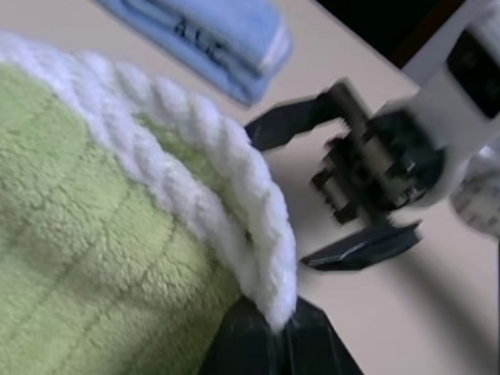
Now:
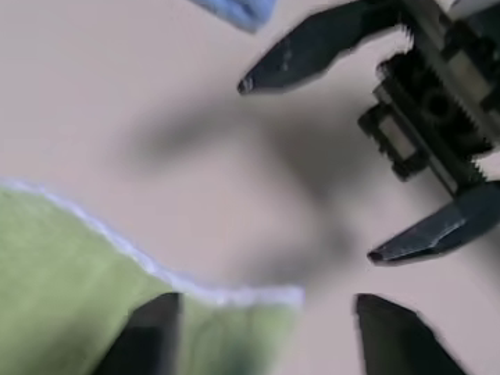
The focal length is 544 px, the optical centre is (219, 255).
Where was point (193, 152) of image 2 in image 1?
hidden
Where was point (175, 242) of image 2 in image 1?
hidden
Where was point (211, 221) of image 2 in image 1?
hidden
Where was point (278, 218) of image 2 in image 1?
hidden
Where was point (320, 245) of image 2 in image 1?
hidden
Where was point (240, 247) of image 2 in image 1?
hidden
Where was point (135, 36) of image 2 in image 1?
hidden
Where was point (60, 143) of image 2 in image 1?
hidden
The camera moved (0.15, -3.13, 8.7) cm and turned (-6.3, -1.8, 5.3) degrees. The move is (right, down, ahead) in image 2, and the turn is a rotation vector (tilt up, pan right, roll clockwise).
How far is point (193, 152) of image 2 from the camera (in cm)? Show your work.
In image 1: hidden, so can't triangulate
Depth by eye ~ 25.6 cm
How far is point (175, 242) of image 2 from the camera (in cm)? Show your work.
In image 1: hidden, so can't triangulate
Depth by eye ~ 22.4 cm
